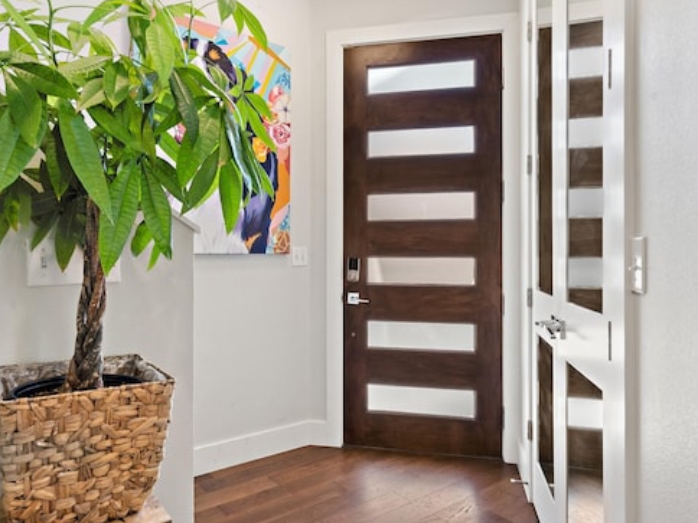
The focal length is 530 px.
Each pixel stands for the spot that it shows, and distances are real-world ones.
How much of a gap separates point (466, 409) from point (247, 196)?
2.27 m

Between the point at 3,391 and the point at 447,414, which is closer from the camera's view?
the point at 3,391

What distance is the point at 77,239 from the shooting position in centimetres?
115

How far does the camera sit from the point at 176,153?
97cm

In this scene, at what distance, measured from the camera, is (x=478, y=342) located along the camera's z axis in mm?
2956

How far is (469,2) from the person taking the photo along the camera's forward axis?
291 centimetres

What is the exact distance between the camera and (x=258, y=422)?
2.91 meters

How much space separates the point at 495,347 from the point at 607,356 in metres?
1.66

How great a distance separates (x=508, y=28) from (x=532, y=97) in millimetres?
631

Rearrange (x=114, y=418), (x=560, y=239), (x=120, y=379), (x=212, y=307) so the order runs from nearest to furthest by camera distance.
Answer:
(x=114, y=418) → (x=120, y=379) → (x=560, y=239) → (x=212, y=307)

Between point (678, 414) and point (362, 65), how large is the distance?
2575mm

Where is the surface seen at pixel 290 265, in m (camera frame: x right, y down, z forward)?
(-0.34, 0.02, 3.03)

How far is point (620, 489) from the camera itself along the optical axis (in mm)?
1206

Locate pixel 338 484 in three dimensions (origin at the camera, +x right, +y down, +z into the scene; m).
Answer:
(-0.06, 1.07, 2.56)

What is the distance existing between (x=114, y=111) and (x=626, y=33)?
1062 mm

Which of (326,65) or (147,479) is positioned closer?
(147,479)

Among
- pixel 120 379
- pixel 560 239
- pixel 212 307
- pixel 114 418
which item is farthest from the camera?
pixel 212 307

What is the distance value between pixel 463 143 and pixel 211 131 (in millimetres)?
2267

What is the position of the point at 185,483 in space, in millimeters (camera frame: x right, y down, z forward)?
(-448, 605, 1424)

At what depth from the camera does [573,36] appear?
167 centimetres

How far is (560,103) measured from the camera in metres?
1.81

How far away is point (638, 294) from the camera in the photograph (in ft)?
3.72

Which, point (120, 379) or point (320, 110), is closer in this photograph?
point (120, 379)
